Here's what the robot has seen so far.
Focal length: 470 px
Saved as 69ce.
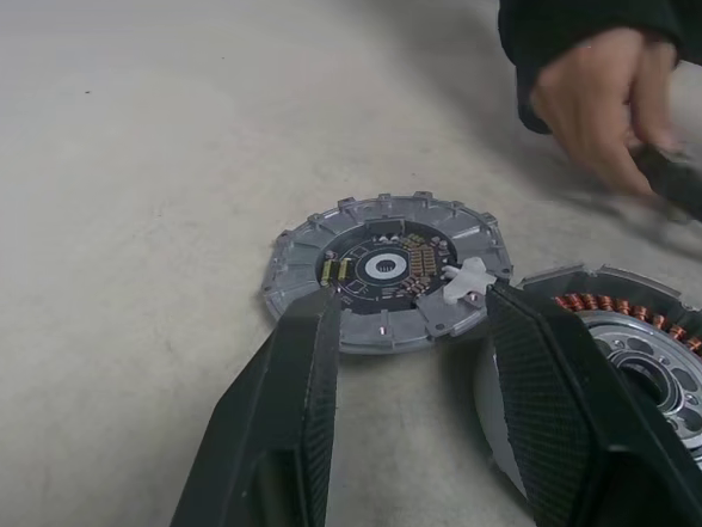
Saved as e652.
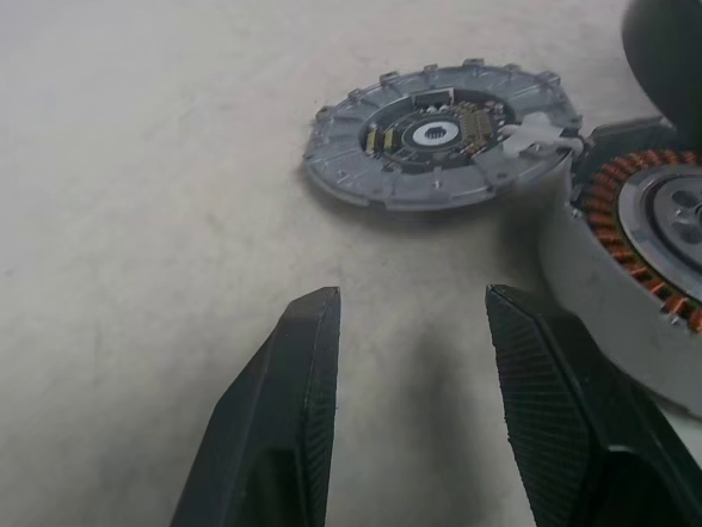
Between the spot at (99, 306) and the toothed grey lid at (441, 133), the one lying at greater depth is the toothed grey lid at (441, 133).
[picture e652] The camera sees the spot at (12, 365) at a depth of 11.4 cm.
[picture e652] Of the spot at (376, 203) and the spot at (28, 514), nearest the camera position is the spot at (28, 514).
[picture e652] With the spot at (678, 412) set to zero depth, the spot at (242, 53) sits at 11.9 cm.
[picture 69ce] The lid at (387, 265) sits 16.0 cm from the camera.
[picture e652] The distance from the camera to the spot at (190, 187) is 15.4 cm.
